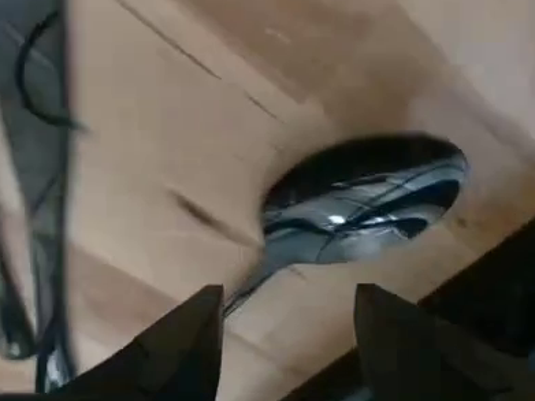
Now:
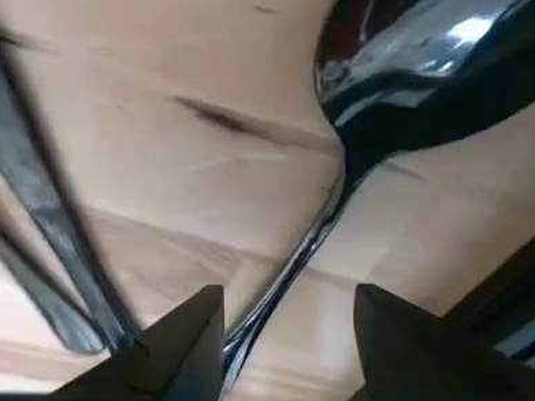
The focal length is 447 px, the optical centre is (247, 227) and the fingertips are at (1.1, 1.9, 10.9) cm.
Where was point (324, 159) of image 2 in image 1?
[252, 255]
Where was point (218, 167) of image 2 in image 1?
[182, 239]
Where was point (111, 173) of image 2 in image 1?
[104, 223]
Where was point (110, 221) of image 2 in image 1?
[84, 257]
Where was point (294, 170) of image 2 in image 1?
[232, 256]
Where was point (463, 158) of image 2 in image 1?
[333, 275]
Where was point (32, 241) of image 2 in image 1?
[17, 257]
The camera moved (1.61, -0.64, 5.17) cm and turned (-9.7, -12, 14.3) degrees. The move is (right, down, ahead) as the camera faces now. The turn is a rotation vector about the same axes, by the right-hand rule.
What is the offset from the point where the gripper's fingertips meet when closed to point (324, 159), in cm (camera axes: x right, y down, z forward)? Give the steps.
In image 1: (252, 255)
Lens distortion: small
With the camera's turn undone = (252, 255) rotated by (9.7, 12, -14.3) degrees = (344, 165)
Parallax in x = 344 - 324 = 20 px
Pixels from centre = 344 - 247 = 97 px
Depth = (focal length * move right - pixels from centre * move ahead) / parallax = (447 * 1.61 - 97 * 5.17) / 20 = (719.67 - 501.49) / 20 = 218.18 / 20 = 10.9 cm
Right of the camera = (x - centre x) * depth / focal length = (324 - 247) * 10.9 / 447 = 1.9 cm
Down from the camera = (y - centre y) * depth / focal length = (159 - 227) * 10.9 / 447 = -1.7 cm
Offset = (right, down, depth) - fingertips = (1.9, -1.7, 10.9) - (1.1, 1.9, 10.9) = (0.8, -3.6, 0.0) cm
Is that point where the fingertips would close? no
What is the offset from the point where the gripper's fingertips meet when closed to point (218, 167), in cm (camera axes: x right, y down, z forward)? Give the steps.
In image 1: (182, 239)
Lens distortion: small
With the camera's turn undone = (182, 239) rotated by (9.7, 12, -14.3) degrees = (271, 168)
Parallax in x = 271 - 218 = 53 px
Pixels from centre = 271 - 247 = 24 px
Depth = (focal length * move right - pixels from centre * move ahead) / parallax = (447 * 1.61 - 24 * 5.17) / 53 = (719.67 - 124.08) / 53 = 595.59 / 53 = 11.2 cm
Right of the camera = (x - centre x) * depth / focal length = (218 - 247) * 11.2 / 447 = -0.7 cm
Down from the camera = (y - centre y) * depth / focal length = (167 - 227) * 11.2 / 447 = -1.5 cm
Offset = (right, down, depth) - fingertips = (-0.7, -1.5, 11.2) - (1.1, 1.9, 10.9) = (-1.8, -3.4, 0.3) cm
Is that point where the fingertips would close? no
